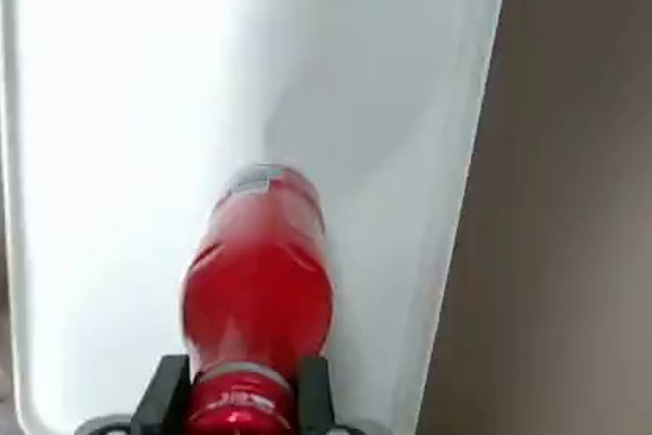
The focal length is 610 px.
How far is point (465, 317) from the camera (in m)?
0.399
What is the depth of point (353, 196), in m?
0.370
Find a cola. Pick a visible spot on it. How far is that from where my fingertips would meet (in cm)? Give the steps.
Where the fingertips would meet: pixel (246, 390), depth: about 15.6 cm
Cola: pixel (252, 278), depth: about 18.2 cm
Forward = object depth - fingertip depth = 18.2 - 15.6 = 2.6 cm
Right of the fingertips: about 0.1 cm
Down from the fingertips: about -2.5 cm
Total distance = sqrt(forward^2 + right^2 + down^2) = sqrt(2.6^2 + 0.1^2 + (-2.5)^2) = 3.6 cm
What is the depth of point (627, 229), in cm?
38.0
